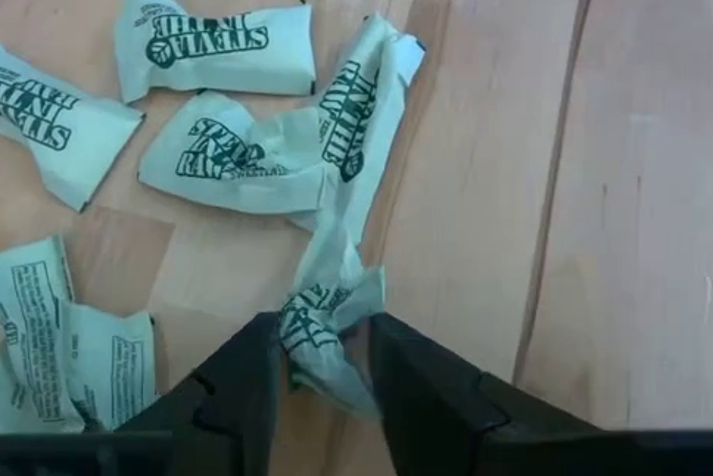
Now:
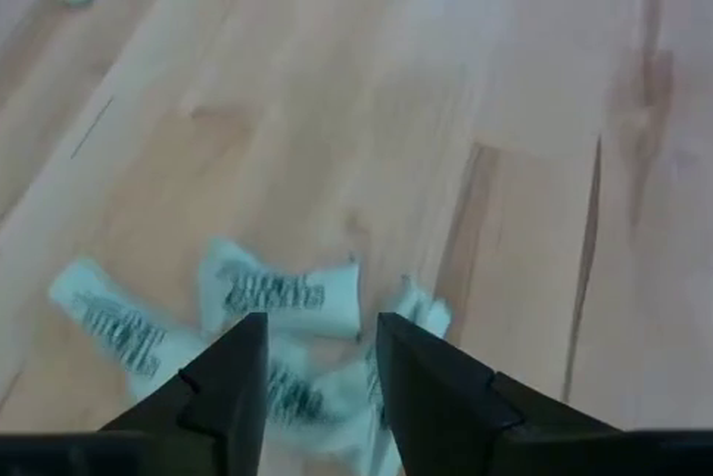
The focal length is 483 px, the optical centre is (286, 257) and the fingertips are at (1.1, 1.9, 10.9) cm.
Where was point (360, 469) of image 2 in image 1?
[309, 226]
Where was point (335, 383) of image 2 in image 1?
[281, 134]
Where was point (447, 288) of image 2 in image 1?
[419, 25]
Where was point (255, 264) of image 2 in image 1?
[182, 9]
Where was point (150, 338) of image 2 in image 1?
[57, 105]
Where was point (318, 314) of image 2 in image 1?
[263, 61]
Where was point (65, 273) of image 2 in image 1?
out of view
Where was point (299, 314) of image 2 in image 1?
[239, 63]
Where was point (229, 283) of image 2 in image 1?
[149, 28]
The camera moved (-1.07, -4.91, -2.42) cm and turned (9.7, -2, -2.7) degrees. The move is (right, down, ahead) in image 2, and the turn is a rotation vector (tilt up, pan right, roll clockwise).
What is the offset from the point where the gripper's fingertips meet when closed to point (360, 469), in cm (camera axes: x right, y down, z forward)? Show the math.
Same point in image 1: (309, 226)
Lens distortion: small
Corrected for the turn = (309, 226) rotated by (-9.7, 2, 2.7) degrees = (326, 310)
Shift in y = 310 − 469 = -159 px
Pixels from centre = 310 − 257 = 53 px
Depth = (focal length × move down − pixels from centre × move ahead) / shift = (483 × (-4.91) − 53 × (-2.42)) / (-159) = (-2371.53 − (-128.26)) / (-159) = -2243.27 / (-159) = 14.1 cm
Right of the camera = (x − centre x) × depth / focal length = (360 − 286) × 14.1 / 483 = 2.2 cm
Down from the camera = (y − centre y) × depth / focal length = (469 − 257) × 14.1 / 483 = 6.2 cm
Offset = (right, down, depth) − fingertips = (2.2, 6.2, 14.1) − (1.1, 1.9, 10.9) = (1.1, 4.3, 3.2) cm
Between the fingers? no
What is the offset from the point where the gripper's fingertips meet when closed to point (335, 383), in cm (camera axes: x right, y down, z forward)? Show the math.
Same point in image 1: (281, 134)
Lens distortion: small
Corrected for the turn = (281, 134) rotated by (-9.7, 2, 2.7) degrees = (302, 218)
Shift in y = 218 − 383 = -165 px
Pixels from centre = 218 − 257 = -39 px
Depth = (focal length × move down − pixels from centre × move ahead) / shift = (483 × (-4.91) − (-39) × (-2.42)) / (-165) = (-2371.53 − 94.38) / (-165) = -2465.91 / (-165) = 14.9 cm
Right of the camera = (x − centre x) × depth / focal length = (335 − 286) × 14.9 / 483 = 1.5 cm
Down from the camera = (y − centre y) × depth / focal length = (383 − 257) × 14.9 / 483 = 3.9 cm
Offset = (right, down, depth) − fingertips = (1.5, 3.9, 14.9) − (1.1, 1.9, 10.9) = (0.4, 2.0, 4.0) cm
Between the fingers? no
